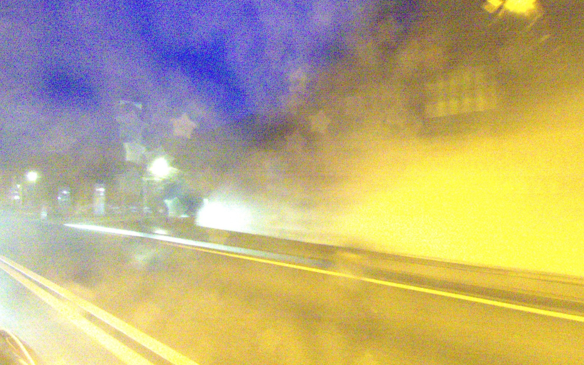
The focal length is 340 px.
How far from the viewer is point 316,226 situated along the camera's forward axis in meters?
8.65

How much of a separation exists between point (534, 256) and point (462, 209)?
4.20 feet

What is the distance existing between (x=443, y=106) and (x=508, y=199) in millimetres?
1956

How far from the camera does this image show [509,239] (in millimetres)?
5534

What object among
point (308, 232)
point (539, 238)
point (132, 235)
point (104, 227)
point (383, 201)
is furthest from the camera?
point (104, 227)

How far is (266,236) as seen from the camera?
986 centimetres

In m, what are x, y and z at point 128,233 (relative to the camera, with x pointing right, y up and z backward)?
(-5.69, -1.72, -11.78)

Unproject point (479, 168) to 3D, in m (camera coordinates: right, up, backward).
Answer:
(3.35, 0.25, -5.98)

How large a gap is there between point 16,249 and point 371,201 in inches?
362

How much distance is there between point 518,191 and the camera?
18.2 feet

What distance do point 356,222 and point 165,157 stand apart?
1880 inches

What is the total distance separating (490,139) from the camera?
5842 millimetres

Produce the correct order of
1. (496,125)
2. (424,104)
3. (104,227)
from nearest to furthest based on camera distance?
1. (496,125)
2. (424,104)
3. (104,227)

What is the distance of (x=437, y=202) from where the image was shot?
21.3 ft

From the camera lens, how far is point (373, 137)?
7575 millimetres

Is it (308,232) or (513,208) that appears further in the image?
(308,232)

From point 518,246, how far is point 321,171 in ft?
15.1

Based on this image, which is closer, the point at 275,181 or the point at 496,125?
the point at 496,125

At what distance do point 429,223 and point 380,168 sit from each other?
1.63 metres

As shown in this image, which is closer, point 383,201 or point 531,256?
point 531,256

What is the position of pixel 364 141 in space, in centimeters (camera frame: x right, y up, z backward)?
(167, 90, -773)

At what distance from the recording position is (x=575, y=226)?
501cm

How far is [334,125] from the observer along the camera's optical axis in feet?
27.3
